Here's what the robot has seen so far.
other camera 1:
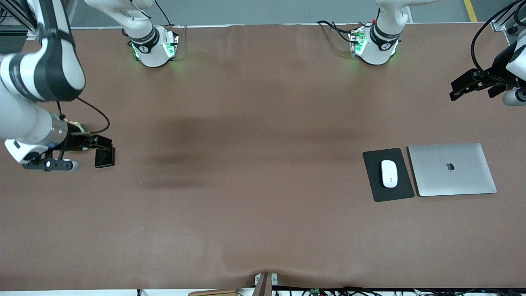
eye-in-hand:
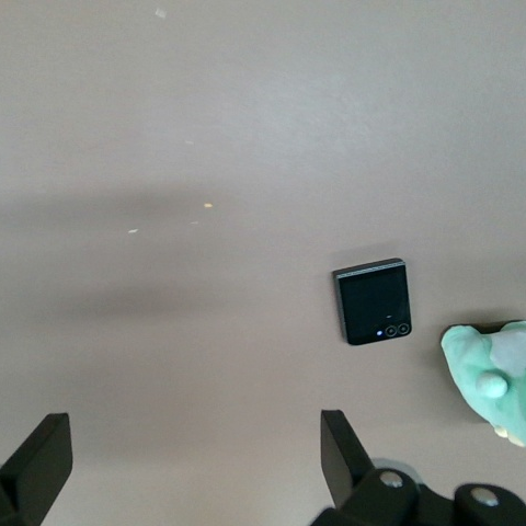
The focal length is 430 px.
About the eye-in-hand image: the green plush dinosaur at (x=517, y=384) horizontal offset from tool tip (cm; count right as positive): +26.3
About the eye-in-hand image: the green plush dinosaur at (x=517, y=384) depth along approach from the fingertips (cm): 18.6
